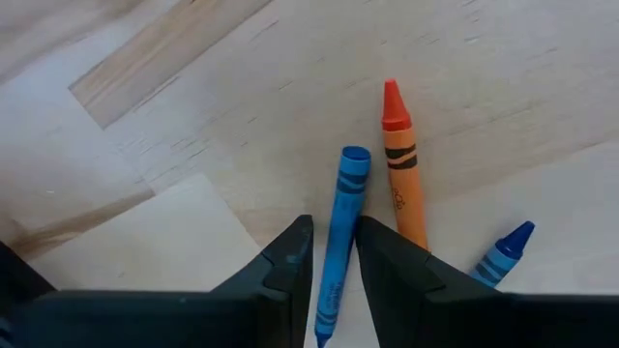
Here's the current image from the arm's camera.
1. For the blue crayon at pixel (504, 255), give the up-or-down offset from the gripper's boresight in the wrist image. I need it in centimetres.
0.3 down
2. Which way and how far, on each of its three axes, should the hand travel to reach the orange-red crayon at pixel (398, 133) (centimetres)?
1.4 to the right; 3.7 up; 1.1 back
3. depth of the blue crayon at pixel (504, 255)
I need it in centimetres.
10.0
